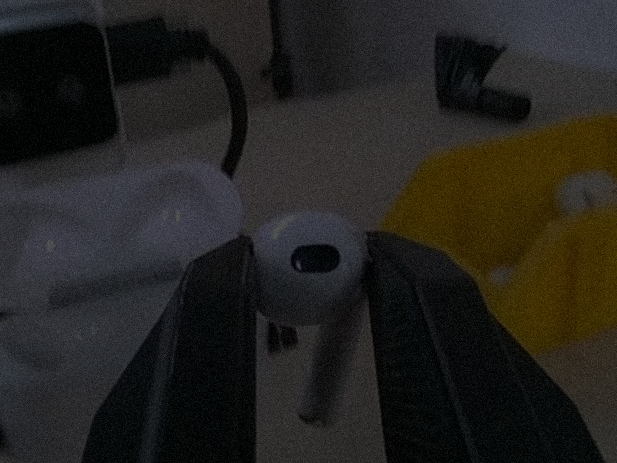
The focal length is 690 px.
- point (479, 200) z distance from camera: 0.441 metres.
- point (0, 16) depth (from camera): 0.170 metres.
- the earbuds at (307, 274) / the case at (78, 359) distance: 0.052 metres.
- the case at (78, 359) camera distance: 0.124 metres.
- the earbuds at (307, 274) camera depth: 0.098 metres.
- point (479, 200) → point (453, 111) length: 0.350 metres.
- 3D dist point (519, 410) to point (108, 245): 0.112 metres.
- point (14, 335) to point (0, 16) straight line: 0.089 metres.
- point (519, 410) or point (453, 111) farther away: Point (453, 111).
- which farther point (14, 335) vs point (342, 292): Point (14, 335).
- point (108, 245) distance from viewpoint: 0.155 metres.
